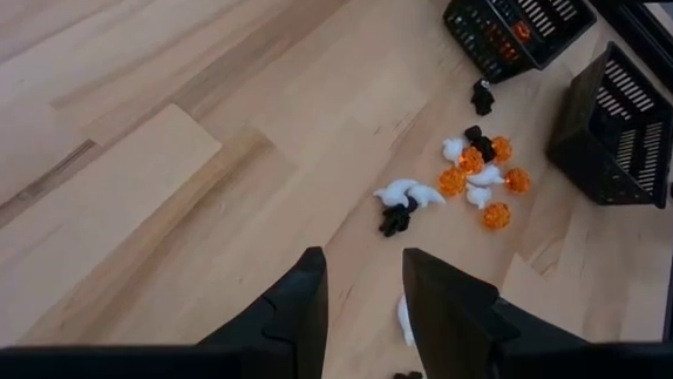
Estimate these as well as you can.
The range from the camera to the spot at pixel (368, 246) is 0.267 m.
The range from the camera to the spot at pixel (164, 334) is 0.199 m.
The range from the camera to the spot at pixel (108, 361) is 0.033 m.
